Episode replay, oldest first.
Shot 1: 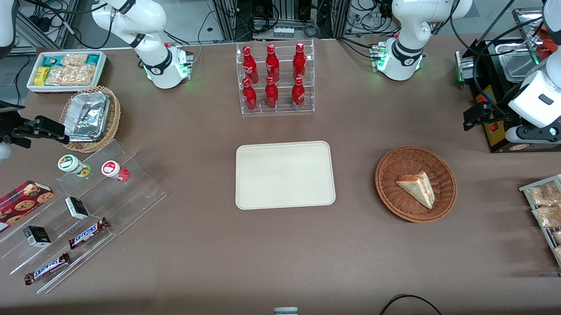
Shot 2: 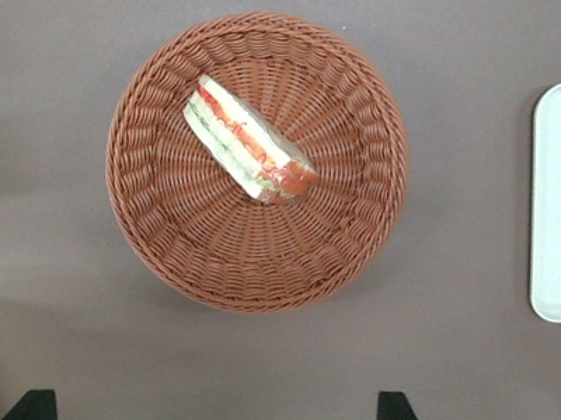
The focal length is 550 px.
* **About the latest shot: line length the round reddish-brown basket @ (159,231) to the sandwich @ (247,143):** 0.159 metres
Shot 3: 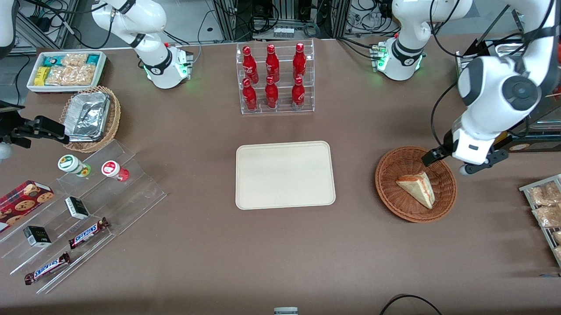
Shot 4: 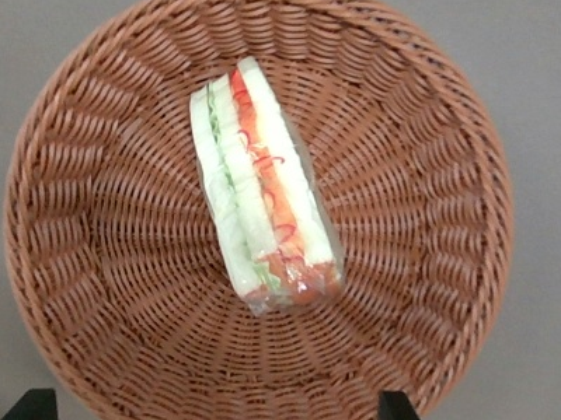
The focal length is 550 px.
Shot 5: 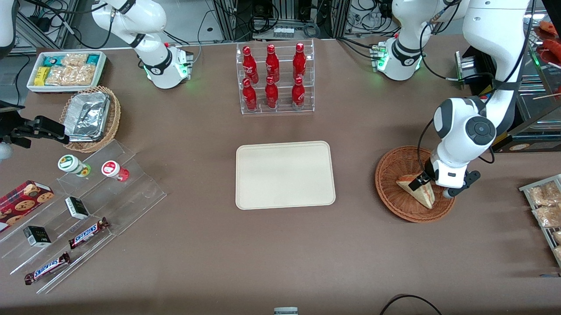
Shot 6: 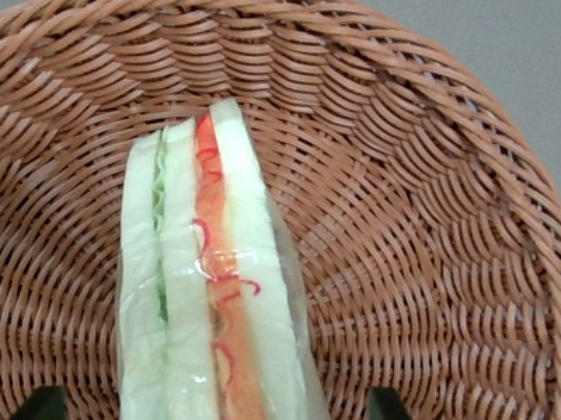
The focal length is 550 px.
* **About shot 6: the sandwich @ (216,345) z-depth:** 0.137 metres
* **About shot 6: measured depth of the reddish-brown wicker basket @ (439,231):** 0.235 metres
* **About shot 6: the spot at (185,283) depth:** 0.148 metres
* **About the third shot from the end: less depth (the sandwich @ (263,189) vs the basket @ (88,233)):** The sandwich
